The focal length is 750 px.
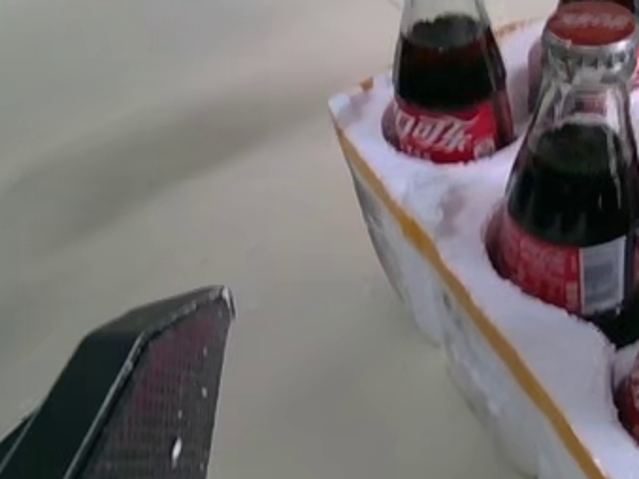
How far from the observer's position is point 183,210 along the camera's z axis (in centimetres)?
45.4

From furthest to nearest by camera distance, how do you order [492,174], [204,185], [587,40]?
[204,185], [492,174], [587,40]

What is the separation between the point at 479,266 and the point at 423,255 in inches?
1.27

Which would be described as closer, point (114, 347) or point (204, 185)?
point (114, 347)

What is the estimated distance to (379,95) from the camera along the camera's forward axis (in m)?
0.344

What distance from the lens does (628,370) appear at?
240 mm

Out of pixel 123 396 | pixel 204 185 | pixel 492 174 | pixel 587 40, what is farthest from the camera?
pixel 204 185

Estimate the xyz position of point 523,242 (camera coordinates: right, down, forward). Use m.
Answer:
(0.069, 0.001, 0.249)

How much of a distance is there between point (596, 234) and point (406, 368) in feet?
0.459

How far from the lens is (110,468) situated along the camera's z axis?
6.5 cm

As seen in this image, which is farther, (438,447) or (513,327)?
(438,447)

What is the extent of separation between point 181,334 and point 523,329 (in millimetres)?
179

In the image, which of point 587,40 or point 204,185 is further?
point 204,185

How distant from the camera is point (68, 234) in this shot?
0.458m

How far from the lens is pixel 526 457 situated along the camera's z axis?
279 millimetres

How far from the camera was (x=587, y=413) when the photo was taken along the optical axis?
215mm

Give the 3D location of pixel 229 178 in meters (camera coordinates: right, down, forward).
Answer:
(-0.055, -0.038, 0.469)

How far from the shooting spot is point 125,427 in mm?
69

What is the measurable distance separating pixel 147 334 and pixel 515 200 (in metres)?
0.191

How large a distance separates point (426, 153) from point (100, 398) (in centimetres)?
25.5

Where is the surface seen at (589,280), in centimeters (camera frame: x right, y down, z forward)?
(9.0, 1.3, 24.2)

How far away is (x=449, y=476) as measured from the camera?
0.306m
